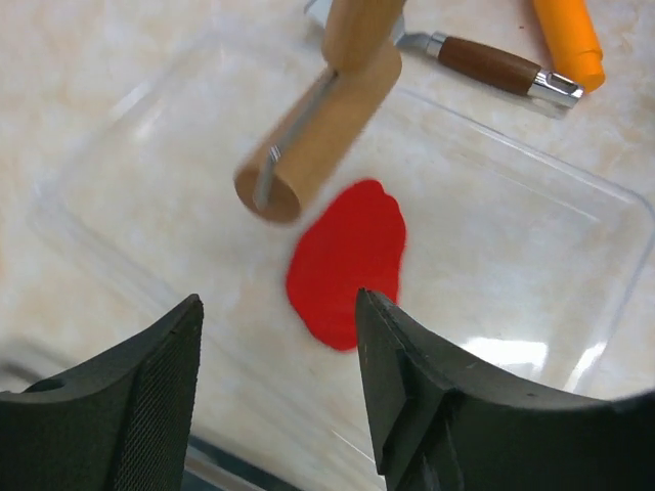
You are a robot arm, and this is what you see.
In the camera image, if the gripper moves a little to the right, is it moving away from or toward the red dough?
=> toward
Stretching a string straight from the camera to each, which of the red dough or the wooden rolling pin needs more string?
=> the red dough
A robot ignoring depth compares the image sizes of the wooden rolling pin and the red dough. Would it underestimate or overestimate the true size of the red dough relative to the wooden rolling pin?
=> underestimate
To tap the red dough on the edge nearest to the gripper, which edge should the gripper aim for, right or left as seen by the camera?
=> left
